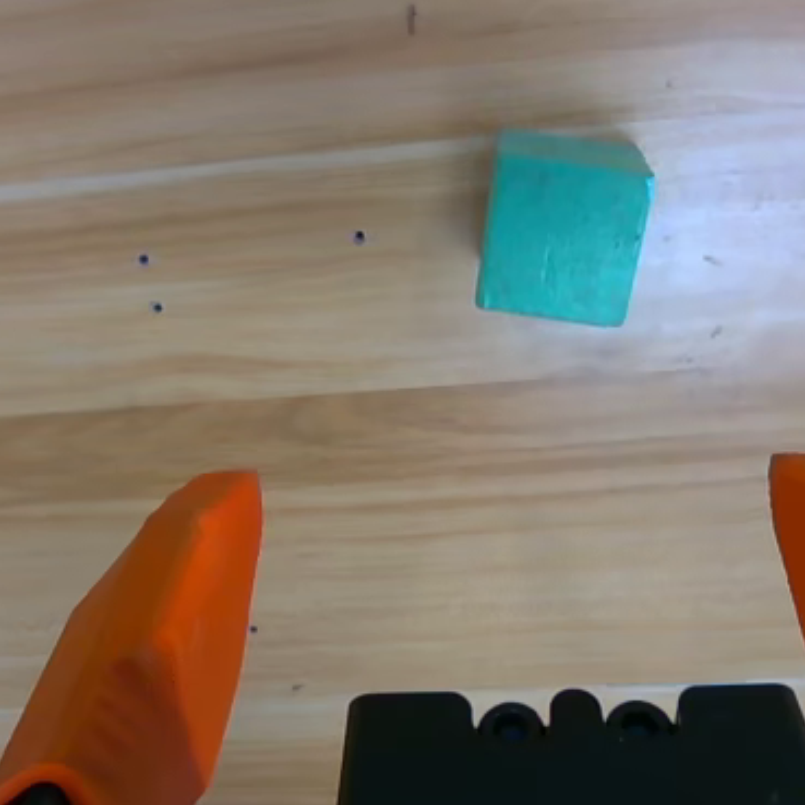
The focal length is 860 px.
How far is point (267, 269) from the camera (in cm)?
27.0
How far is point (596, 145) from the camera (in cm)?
23.8
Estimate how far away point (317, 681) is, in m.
0.356
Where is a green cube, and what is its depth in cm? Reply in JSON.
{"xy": [570, 199], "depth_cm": 21.3}
